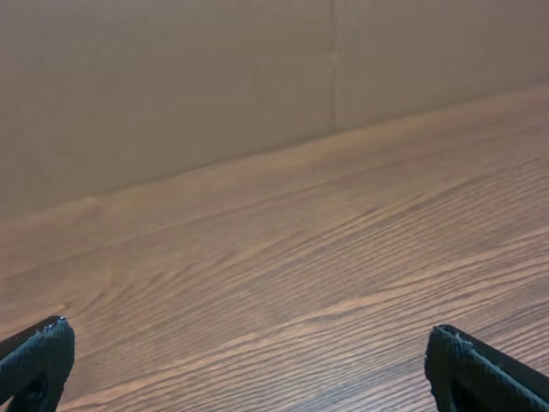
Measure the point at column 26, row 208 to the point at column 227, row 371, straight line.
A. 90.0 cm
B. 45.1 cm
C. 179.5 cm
B
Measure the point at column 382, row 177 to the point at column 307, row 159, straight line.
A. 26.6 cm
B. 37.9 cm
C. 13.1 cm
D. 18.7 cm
C
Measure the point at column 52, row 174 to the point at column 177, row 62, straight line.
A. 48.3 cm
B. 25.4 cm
B
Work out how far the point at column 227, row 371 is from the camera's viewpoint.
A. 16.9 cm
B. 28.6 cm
B
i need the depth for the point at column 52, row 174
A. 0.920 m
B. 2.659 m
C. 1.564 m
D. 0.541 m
D
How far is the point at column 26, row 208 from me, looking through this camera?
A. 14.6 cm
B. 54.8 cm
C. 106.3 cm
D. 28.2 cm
B
